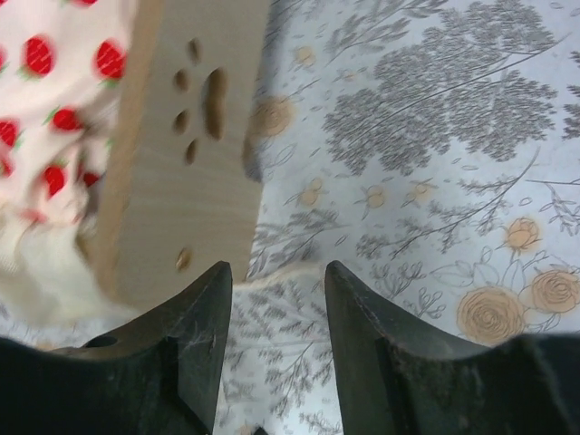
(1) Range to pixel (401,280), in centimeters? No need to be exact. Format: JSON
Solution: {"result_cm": 27}
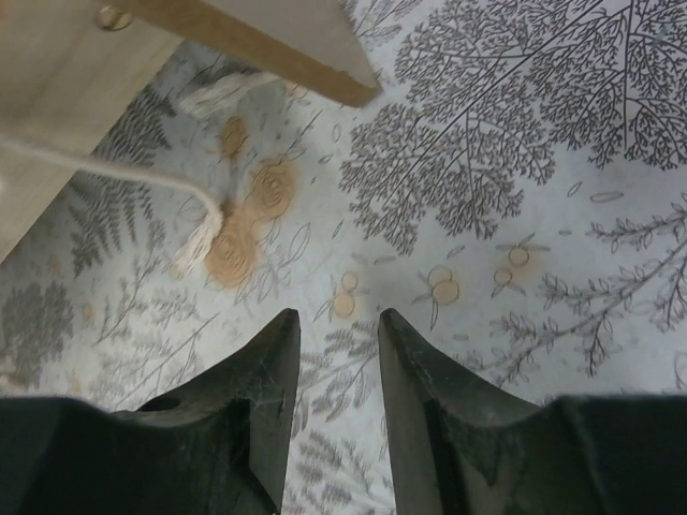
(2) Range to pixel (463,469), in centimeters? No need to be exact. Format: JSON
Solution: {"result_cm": 5}
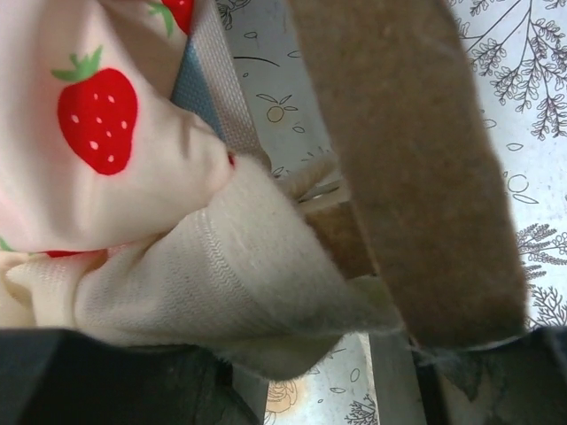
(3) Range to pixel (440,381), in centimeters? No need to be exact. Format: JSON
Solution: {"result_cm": 5}
